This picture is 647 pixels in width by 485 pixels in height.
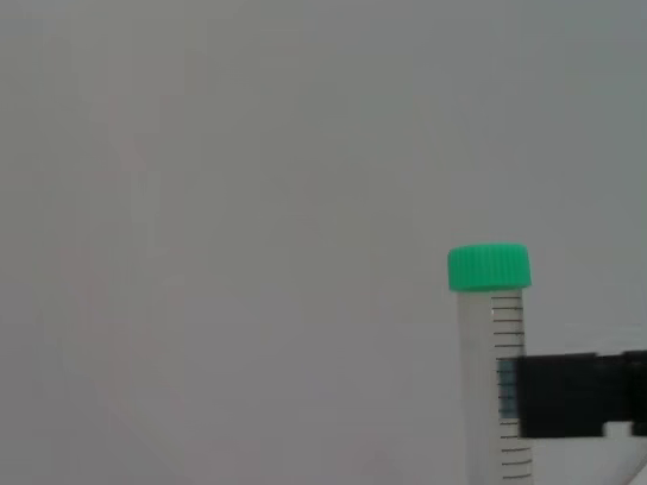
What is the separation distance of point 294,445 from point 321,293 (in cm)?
8.8

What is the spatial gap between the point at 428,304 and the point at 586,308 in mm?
165

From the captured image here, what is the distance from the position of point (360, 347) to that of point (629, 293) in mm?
276

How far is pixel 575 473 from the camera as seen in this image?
0.58m

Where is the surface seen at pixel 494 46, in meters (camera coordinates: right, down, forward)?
(0.121, -0.139, 0.513)

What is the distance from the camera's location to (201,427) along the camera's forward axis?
38.6 centimetres

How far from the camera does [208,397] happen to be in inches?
15.30

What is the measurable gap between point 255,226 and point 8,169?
0.421ft

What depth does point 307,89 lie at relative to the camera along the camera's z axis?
0.42 m

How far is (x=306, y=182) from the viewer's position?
0.42 metres

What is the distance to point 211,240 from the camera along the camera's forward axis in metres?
0.39

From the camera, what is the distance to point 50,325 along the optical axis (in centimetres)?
34.6

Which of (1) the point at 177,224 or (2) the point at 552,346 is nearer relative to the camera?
(1) the point at 177,224

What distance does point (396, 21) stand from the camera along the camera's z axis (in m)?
0.46

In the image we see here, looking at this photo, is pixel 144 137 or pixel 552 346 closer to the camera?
pixel 144 137

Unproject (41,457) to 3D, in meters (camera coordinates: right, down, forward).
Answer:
(-0.131, 0.100, 0.343)

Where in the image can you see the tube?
[489,337]
